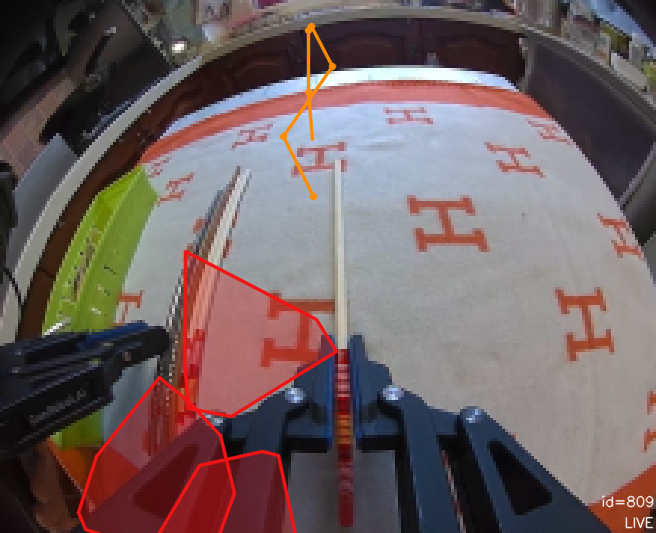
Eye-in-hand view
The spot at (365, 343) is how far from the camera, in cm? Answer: 12.7cm
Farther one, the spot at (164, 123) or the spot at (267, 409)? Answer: the spot at (164, 123)
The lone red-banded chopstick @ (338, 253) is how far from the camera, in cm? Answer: 15.8cm
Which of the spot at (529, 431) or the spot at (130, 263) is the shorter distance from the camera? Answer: the spot at (529, 431)
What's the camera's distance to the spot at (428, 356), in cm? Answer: 11.6cm
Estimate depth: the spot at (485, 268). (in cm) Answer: 13.2cm
